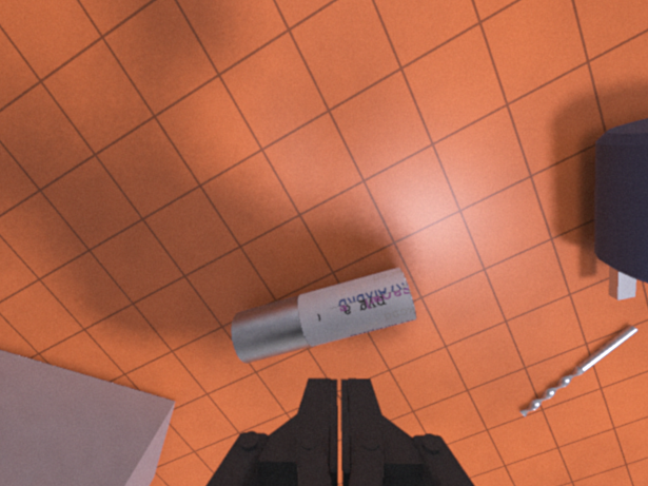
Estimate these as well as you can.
which is nearer, the surface at (643, 163) or the surface at (197, 127) Answer: surface at (643, 163)
Work out how far the battery near (322, 316) is from the camera's viewpoint. In cm, please. Answer: 11.2
For this image, determine the depth of the box near (71, 430). In cm, please. Answer: 12.5
The surface at (464, 249) — depth in cm? Answer: 12.3
need distance the surface at (628, 122) to the surface at (513, 286)
In cm, please. Answer: 7.1
Need depth of the surface at (439, 252) from the camera. In cm, please. Answer: 12.4
Estimate how far the box near (71, 430) lies from the battery near (322, 316) in the physical scene. In cm, please. Answer: 11.3
Of the two, the surface at (628, 122) and the surface at (139, 327), which one is farther back? Answer: surface at (139, 327)
